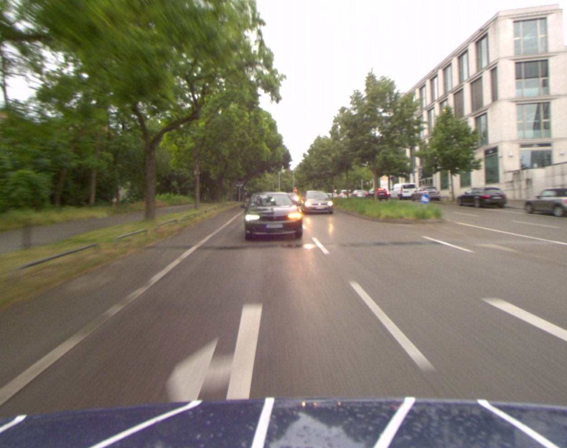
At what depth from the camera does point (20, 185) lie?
16813 mm

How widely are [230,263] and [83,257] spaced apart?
314 cm

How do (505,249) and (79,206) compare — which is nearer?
(505,249)

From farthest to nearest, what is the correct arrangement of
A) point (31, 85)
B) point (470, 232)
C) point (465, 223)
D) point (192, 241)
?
point (465, 223) > point (470, 232) > point (192, 241) > point (31, 85)

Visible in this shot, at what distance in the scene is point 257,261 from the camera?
381 inches

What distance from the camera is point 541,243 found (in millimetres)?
11961

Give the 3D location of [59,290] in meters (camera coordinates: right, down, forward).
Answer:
(-3.63, 1.06, 6.69)

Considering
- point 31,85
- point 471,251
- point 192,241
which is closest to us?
point 31,85

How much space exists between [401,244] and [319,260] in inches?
131

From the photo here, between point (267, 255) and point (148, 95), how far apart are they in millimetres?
4767

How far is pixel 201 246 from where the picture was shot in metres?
12.0

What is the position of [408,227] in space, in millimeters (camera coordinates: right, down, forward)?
(4785, 88, 16266)

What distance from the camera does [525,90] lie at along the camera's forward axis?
126ft

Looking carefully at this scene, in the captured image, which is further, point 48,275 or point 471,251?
point 471,251

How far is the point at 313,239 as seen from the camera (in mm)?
12981

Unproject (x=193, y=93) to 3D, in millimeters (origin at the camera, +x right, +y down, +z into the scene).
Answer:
(-3440, -4963, 15316)

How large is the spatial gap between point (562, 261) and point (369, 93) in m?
16.0

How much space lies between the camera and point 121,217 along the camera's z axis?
22387 mm

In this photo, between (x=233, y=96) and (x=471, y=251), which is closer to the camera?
(x=471, y=251)

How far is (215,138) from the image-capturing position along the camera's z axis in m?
27.4

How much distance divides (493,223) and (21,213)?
19.7 meters

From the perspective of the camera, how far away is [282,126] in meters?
40.8

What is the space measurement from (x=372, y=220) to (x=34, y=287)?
49.8 ft
